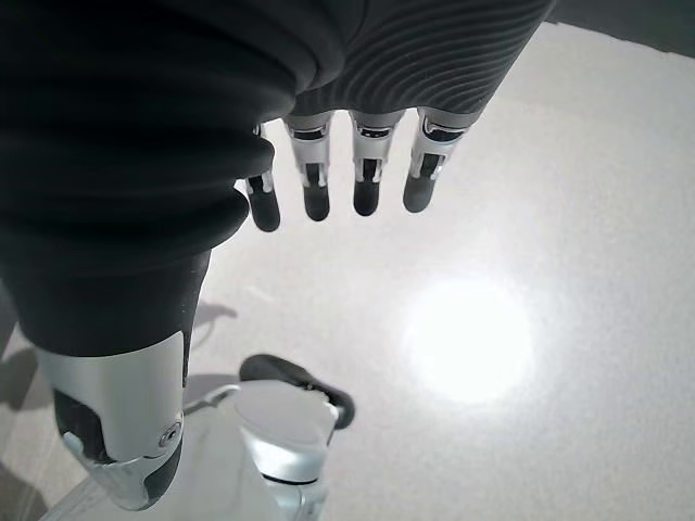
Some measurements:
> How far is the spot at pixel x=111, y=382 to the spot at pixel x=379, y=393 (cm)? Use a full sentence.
A string stretched from the spot at pixel x=111, y=382 to the spot at pixel x=379, y=393 would measure 51.0 centimetres.
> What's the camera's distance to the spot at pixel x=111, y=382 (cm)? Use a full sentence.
Looking through the camera, the spot at pixel x=111, y=382 is about 6.8 centimetres away.
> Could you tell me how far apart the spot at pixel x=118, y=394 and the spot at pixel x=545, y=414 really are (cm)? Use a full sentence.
The direct distance between the spot at pixel x=118, y=394 and the spot at pixel x=545, y=414 works out to 60.2 centimetres.
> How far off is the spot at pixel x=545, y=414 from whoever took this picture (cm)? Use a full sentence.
The spot at pixel x=545, y=414 lies at roughly 51.0 centimetres from the camera.
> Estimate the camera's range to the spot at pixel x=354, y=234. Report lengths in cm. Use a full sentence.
Seen from the camera, the spot at pixel x=354, y=234 lies at a depth of 57.0 centimetres.
